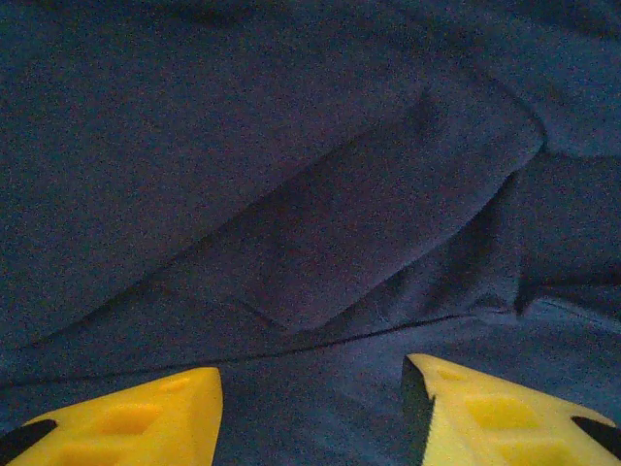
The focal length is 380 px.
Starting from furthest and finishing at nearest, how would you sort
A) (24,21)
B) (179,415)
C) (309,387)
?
(309,387) → (24,21) → (179,415)

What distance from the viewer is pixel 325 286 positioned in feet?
0.48

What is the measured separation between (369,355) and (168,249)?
0.290 ft

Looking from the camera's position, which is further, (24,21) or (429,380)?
(24,21)

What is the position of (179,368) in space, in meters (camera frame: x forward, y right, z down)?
(0.150, -0.050, 0.053)

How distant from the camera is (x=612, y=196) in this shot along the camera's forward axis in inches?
5.64

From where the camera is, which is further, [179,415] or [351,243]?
[351,243]

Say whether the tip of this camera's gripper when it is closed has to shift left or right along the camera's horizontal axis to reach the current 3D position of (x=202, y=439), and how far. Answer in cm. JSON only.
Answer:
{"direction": "left", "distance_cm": 2.3}

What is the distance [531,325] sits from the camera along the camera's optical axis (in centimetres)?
15.2

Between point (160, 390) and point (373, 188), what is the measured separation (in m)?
0.10

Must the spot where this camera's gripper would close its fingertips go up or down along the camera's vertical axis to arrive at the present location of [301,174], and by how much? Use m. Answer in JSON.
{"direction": "up", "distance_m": 0.056}

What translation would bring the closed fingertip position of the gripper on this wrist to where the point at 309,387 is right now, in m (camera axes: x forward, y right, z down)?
(0.063, 0.000, 0.029)

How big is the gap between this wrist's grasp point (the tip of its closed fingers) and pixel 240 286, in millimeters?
61

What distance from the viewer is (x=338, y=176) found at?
14.0cm

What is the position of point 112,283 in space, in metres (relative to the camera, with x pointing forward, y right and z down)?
(0.143, -0.073, 0.019)

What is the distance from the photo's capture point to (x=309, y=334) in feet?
0.50

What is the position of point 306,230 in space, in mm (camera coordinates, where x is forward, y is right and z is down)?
(143, 0, -1)

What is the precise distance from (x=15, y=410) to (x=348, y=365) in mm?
132

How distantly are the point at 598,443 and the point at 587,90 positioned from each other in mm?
124

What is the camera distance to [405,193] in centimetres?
14.0

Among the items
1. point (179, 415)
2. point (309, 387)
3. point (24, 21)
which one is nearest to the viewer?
point (179, 415)

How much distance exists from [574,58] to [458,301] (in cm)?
9.4

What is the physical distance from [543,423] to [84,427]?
7.6 centimetres

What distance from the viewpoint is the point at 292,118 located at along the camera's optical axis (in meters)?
0.14

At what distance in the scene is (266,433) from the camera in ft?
0.52

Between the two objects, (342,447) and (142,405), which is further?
(342,447)

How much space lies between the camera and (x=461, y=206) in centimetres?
13.7
